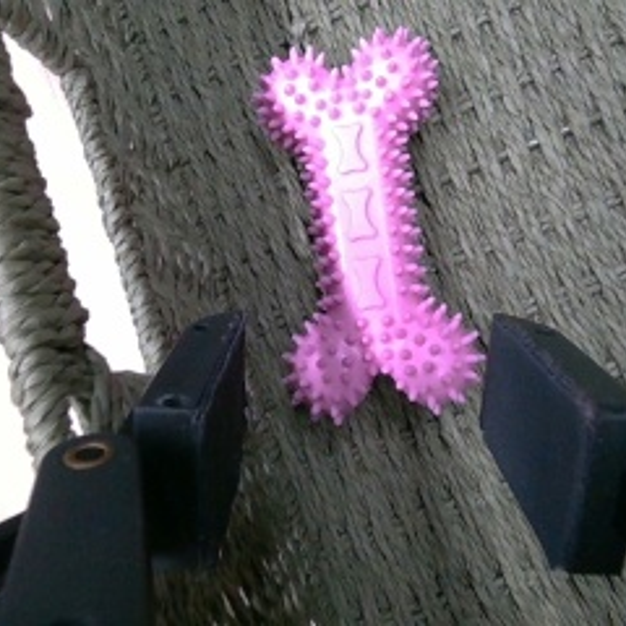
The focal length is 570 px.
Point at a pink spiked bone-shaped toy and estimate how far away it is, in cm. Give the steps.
Pixel: (342, 113)
Opposite edges: (345, 68), (384, 370)
Apparent size = sqrt((384 - 345)^2 + (370 - 68)^2) = 305 px
Physical size ≈ 9.2 cm
Distance from the camera = focal length * physical size / apparent size = 570 * 9.2 / 305 = 17.2 cm
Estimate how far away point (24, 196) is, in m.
0.095
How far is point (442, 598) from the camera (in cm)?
18.0
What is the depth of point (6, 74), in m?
0.102
